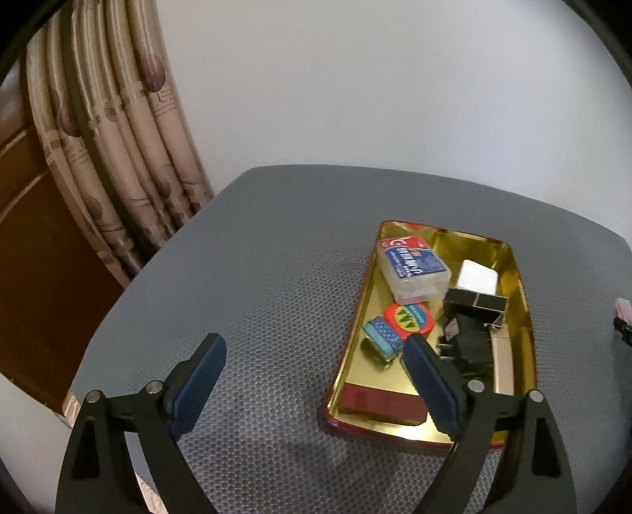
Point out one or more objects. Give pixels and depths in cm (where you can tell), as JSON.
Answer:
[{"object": "gray counter", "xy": [257, 277], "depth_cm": 30.5}, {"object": "red round tape measure", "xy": [409, 318], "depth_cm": 20.5}, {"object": "gold rectangular metal tin", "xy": [518, 277], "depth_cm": 19.2}, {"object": "clear plastic card box", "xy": [413, 271]}, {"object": "grey mesh mat", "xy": [257, 257]}]

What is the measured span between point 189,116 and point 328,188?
0.48 metres

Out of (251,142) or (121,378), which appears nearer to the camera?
(121,378)

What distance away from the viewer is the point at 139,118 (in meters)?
0.41

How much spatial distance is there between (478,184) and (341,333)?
0.45 m

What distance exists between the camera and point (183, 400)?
0.213ft

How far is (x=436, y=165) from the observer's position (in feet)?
1.46

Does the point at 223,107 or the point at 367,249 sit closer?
the point at 367,249

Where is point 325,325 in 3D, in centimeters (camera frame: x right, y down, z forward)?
(1.0, 6.1, 24.6)

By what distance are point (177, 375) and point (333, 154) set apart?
0.54 metres

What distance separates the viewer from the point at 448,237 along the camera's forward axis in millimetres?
261

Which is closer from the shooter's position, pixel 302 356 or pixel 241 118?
pixel 302 356

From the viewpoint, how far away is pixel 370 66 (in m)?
0.35

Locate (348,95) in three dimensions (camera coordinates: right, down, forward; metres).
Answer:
(0.069, -0.350, 0.405)

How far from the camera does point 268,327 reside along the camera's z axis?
0.25 meters

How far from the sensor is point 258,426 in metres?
0.18

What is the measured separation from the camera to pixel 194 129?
1.817 ft

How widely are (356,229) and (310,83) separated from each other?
1.124 ft
